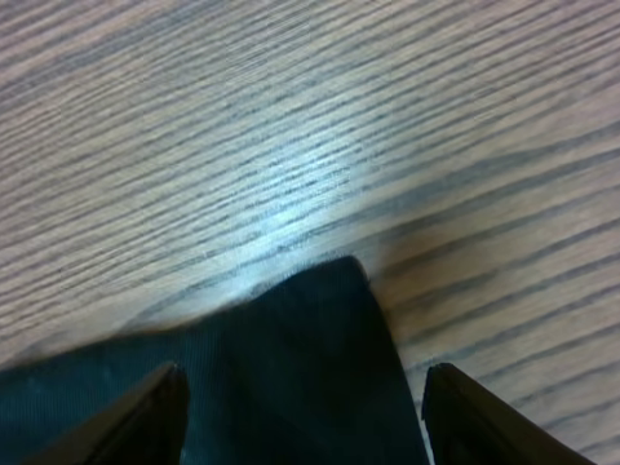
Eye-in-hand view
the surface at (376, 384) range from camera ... 129 millimetres.
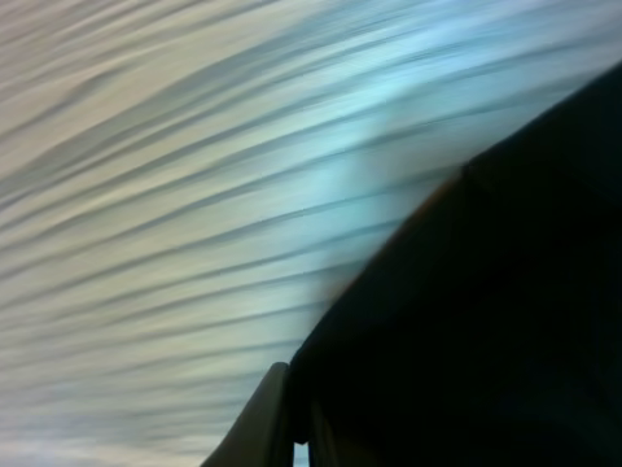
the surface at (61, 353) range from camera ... 146 millimetres.
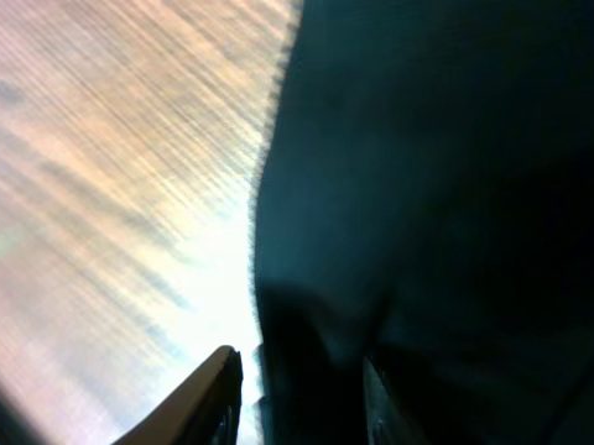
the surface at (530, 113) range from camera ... 76 millimetres.
